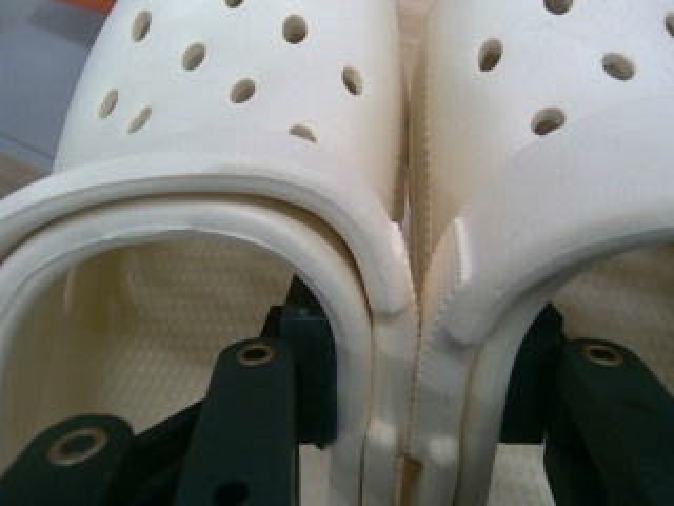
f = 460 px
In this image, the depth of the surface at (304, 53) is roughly 8.9 centimetres.
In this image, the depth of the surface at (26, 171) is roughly 33.4 centimetres.
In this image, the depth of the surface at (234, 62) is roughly 8.8 centimetres.
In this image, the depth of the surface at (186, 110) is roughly 8.5 centimetres.
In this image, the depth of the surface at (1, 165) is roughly 33.6 centimetres.
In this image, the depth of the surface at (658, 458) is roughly 4.8 centimetres.
